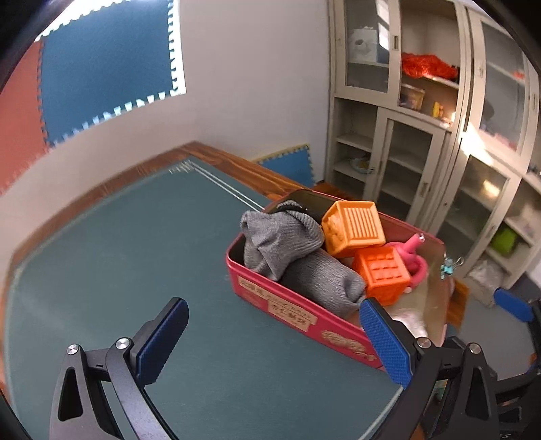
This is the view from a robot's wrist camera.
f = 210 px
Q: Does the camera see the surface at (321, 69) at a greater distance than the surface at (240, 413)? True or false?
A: True
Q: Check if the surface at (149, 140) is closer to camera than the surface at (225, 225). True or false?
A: False
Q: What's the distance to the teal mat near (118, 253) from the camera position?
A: Around 30.0 centimeters
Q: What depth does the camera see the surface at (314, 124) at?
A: Around 117.7 centimeters
